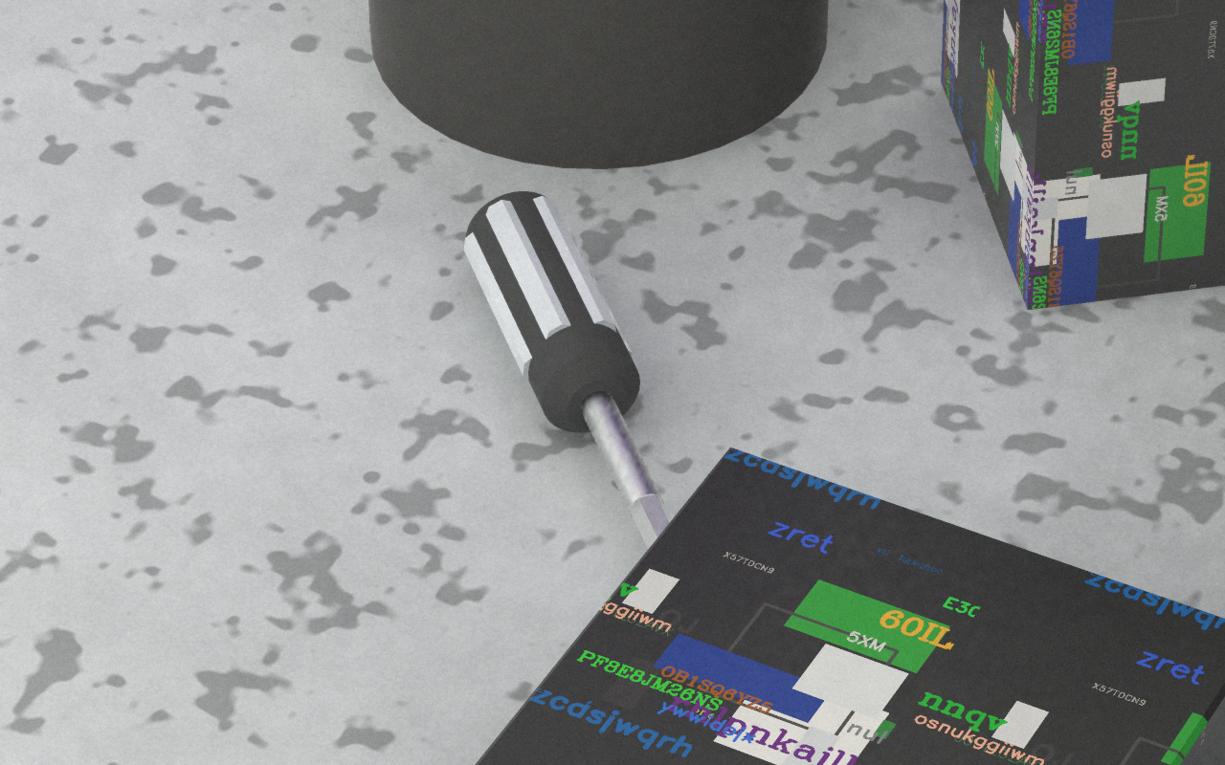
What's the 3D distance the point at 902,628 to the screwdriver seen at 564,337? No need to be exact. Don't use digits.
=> nine centimetres
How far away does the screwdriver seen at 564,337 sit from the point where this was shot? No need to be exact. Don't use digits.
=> seventy-five centimetres
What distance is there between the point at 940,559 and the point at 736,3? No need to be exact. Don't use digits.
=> thirteen centimetres
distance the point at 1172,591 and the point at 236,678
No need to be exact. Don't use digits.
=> fourteen centimetres
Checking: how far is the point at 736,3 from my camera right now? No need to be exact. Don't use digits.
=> eighty centimetres
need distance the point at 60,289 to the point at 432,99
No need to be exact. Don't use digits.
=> seven centimetres
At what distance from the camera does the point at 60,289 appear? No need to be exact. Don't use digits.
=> seventy-nine centimetres
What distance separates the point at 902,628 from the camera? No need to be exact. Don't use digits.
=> sixty-eight centimetres
